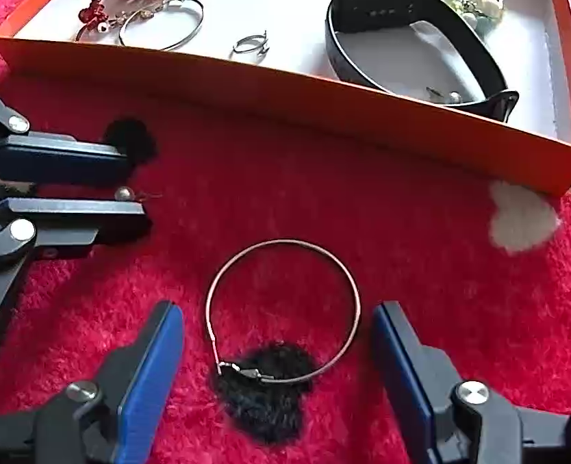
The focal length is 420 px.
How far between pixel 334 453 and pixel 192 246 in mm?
82

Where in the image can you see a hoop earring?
(283, 309)

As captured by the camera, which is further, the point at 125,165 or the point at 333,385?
the point at 125,165

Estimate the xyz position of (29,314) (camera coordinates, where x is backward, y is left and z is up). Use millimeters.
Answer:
(-132, 94, -32)

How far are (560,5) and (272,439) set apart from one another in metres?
0.235

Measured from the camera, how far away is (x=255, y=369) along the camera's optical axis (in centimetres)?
12.1

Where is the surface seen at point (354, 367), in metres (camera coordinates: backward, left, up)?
(-0.120, -0.021, -0.040)

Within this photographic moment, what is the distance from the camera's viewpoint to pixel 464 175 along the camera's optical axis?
0.146 meters

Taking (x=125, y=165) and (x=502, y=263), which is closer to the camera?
(x=502, y=263)

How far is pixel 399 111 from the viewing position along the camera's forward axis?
13.1cm

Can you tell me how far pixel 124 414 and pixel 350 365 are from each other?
6.9 centimetres

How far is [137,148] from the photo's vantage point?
0.540ft

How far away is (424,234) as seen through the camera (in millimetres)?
137

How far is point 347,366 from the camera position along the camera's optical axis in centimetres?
12.0

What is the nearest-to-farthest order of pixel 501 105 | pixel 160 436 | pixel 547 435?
pixel 547 435, pixel 160 436, pixel 501 105

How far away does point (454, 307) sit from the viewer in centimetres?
12.5

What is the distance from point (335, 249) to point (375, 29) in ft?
0.383

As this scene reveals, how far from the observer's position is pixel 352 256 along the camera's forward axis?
0.136 m
